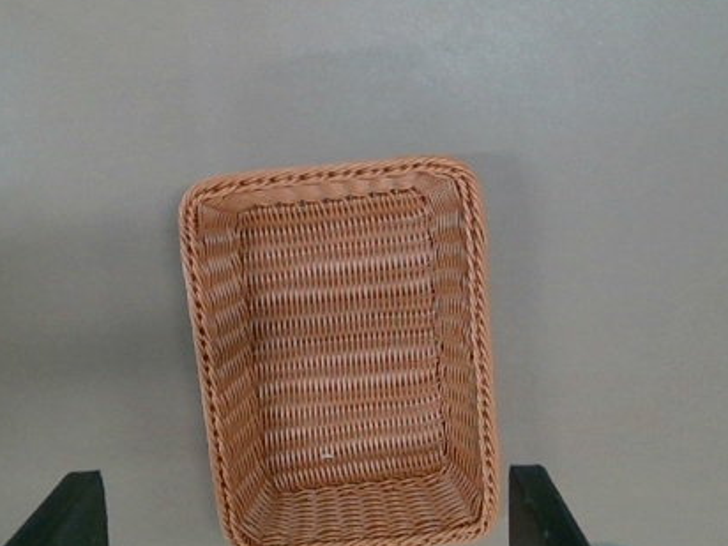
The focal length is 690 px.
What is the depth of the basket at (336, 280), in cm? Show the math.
Actual size ≈ 23.9 cm
Opposite edges: (199, 372), (488, 346)
Size in pixels = √((488 - 199)² + (372 - 346)²) = 290 px
Distance from the camera = focal length × actual size / size in pixels = 690 × 23.9 / 290 = 56.9 cm
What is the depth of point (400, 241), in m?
0.600
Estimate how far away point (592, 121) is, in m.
0.583
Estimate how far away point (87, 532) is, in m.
0.139
